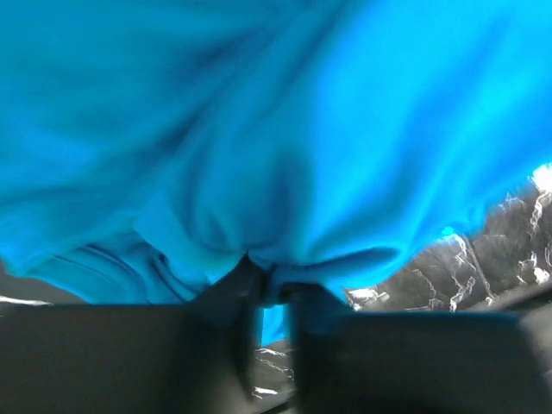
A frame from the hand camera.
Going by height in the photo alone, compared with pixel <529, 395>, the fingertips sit higher.
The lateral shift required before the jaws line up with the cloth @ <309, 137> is 12 mm right.
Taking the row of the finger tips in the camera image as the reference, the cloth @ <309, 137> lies above it.
